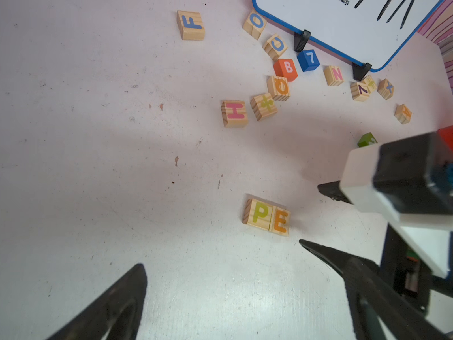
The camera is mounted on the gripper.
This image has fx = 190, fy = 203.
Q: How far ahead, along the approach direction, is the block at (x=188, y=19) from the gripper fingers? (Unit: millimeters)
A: 239mm
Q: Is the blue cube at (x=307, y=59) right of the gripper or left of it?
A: right
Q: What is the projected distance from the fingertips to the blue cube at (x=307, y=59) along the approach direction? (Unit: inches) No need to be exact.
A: 12in
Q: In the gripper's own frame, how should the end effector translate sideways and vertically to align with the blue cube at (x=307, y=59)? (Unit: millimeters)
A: right by 120mm, then up by 95mm
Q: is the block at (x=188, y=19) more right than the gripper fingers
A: no
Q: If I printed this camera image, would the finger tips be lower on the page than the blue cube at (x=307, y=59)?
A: yes
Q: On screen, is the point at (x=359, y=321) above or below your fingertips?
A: below
